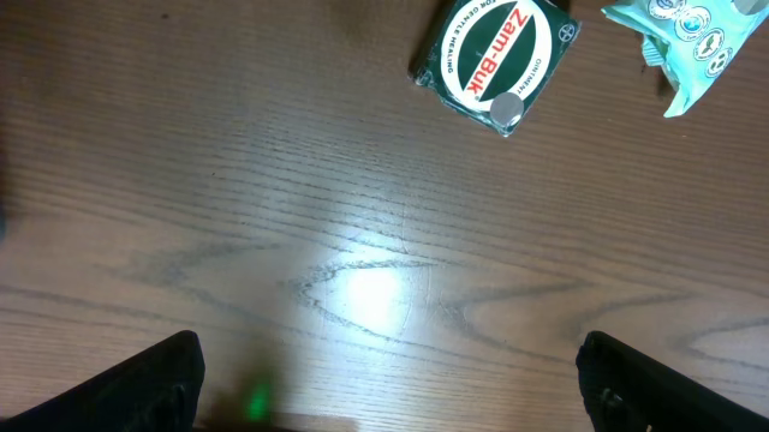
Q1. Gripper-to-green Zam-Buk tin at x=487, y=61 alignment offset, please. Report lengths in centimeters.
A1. To center the green Zam-Buk tin on the tool axis, the gripper moves 4.9cm right and 5.7cm up.

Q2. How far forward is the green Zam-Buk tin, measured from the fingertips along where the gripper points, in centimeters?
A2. Along the tool axis, the green Zam-Buk tin sits beyond the tool tip by 13.5cm.

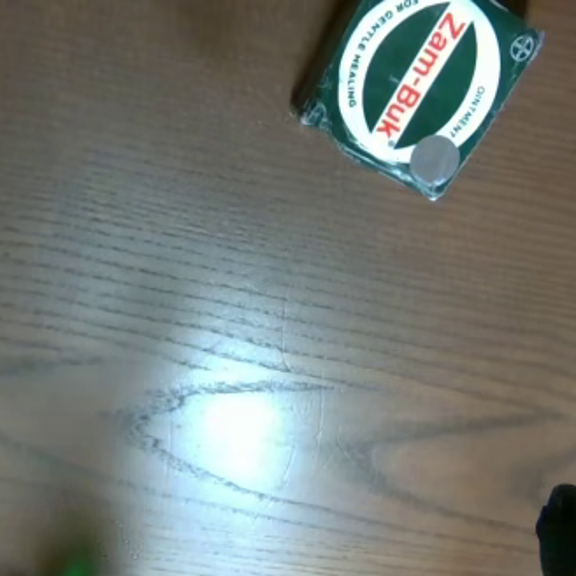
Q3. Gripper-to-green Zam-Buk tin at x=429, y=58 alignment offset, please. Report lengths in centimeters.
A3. To center the green Zam-Buk tin on the tool axis, the gripper moves 5.6cm right and 6.6cm up.

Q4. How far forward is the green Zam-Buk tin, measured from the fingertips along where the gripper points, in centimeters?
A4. Along the tool axis, the green Zam-Buk tin sits beyond the tool tip by 13.5cm.

